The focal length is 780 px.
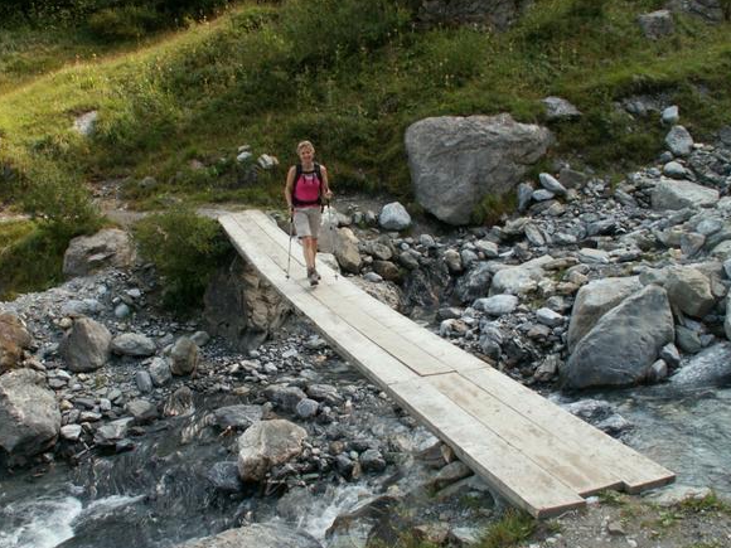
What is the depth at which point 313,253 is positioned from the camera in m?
11.7

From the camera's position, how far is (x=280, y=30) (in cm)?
2117

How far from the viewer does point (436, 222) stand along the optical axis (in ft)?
53.2

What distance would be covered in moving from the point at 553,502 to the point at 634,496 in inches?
27.1

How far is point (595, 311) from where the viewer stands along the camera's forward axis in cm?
1022

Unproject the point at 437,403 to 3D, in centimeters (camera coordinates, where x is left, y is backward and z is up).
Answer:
(-70, -757, -126)

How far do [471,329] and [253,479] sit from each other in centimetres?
428

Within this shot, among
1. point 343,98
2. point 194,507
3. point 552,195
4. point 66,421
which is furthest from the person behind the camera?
point 343,98

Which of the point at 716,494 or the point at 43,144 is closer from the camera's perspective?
the point at 716,494

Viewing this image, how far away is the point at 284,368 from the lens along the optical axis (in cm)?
1181

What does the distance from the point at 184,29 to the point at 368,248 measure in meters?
15.6

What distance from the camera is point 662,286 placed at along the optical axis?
33.9 ft

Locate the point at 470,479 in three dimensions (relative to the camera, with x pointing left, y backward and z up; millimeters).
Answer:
(-971, -7200, -1896)

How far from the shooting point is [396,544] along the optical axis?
6.41m

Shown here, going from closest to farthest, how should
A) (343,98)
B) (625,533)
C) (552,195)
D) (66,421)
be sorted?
(625,533) → (66,421) → (552,195) → (343,98)

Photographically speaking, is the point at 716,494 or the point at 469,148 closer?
the point at 716,494

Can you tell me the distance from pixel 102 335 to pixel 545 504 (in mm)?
8780

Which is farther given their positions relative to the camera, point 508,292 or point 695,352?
point 508,292

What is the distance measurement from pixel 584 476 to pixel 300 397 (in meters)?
4.95

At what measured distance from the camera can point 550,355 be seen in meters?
10.4

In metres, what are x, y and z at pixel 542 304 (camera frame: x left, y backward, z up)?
(-2.63, -11.60, -0.45)

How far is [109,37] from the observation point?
92.1ft

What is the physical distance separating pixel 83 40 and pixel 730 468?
2707 cm
